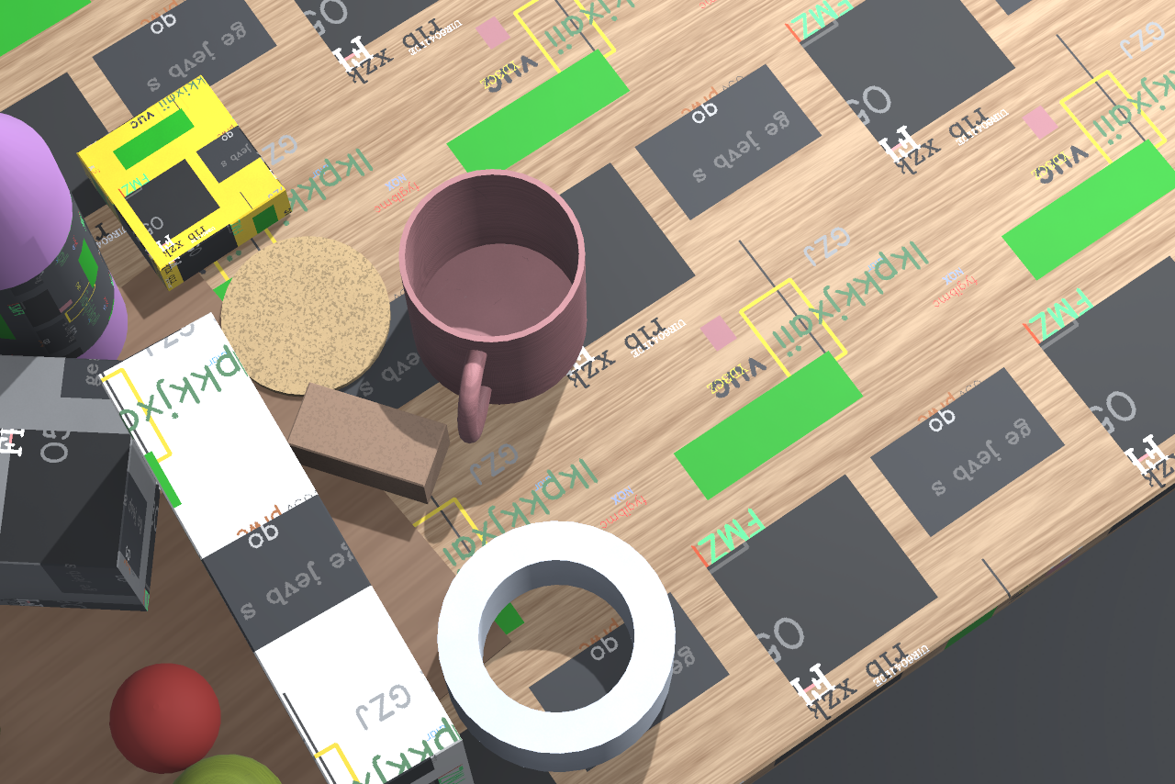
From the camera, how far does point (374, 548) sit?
52.75 inches

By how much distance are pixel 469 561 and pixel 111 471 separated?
179 mm

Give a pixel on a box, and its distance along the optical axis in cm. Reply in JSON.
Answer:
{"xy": [369, 442], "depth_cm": 132.4}

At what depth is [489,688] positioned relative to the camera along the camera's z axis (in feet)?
4.156

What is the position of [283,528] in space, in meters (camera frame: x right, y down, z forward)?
(-0.134, 0.060, 1.153)

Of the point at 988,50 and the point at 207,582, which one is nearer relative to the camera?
the point at 207,582

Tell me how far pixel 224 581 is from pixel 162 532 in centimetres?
20.7

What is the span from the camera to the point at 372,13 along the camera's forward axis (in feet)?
4.725

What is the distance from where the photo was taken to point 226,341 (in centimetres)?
118.2

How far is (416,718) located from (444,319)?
1.013 feet

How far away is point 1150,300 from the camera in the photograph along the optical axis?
138.2 cm

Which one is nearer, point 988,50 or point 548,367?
point 548,367

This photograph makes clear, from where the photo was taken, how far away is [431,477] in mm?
1333

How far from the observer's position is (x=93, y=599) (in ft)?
4.304

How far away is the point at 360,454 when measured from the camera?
4.338ft

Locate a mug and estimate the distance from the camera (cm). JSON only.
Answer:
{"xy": [494, 285], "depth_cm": 138.3}

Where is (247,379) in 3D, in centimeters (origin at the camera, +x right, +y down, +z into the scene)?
(-15.2, -0.6, 117.6)

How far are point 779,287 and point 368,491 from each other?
0.793 ft
